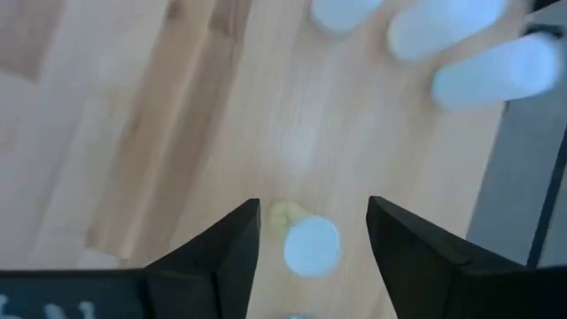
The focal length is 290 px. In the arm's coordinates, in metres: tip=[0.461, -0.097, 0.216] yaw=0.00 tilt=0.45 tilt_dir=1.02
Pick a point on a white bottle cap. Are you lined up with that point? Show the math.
White bottle cap: pixel (312, 246)
Where the gripper would land: (275, 194)
Offset right in the picture ≈ 0.004 m
Offset up in the picture ≈ -0.017 m
Picture right, in the arm's axes = (cos(yaw), sin(yaw)) = (cos(0.00), sin(0.00)) = (1.000, 0.000)
Picture up, in the arm's axes = (-sin(yaw), cos(yaw)) = (0.000, 1.000)
Move = offset right × picture right + offset up × picture up = 0.004 × (1.000, 0.000) + (-0.017) × (0.000, 1.000) = (0.004, -0.017) m
New position = tip + move = (0.461, -0.097) + (0.004, -0.017) = (0.465, -0.114) m
Length of the move = √(0.004² + (-0.017)²) = 0.017 m
Lined up (within 0.02 m)? 0.017 < 0.02, so yes
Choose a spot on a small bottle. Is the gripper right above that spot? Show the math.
Small bottle: pixel (438, 22)
Where the gripper would land: (275, 194)
Offset right in the picture ≈ 0.079 m
Offset up in the picture ≈ 0.095 m
Picture right, in the arm's axes = (cos(yaw), sin(yaw)) = (cos(0.00), sin(0.00)) = (1.000, 0.000)
Picture up, in the arm's axes = (-sin(yaw), cos(yaw)) = (0.000, 1.000)
Move = offset right × picture right + offset up × picture up = 0.079 × (1.000, 0.000) + 0.095 × (0.000, 1.000) = (0.079, 0.095) m
New position = tip + move = (0.461, -0.097) + (0.079, 0.095) = (0.540, -0.002) m
Length of the move = √(0.079² + 0.095²) = 0.124 m
Lined up (within 0.02 m)? 0.124 ≥ 0.02, so no
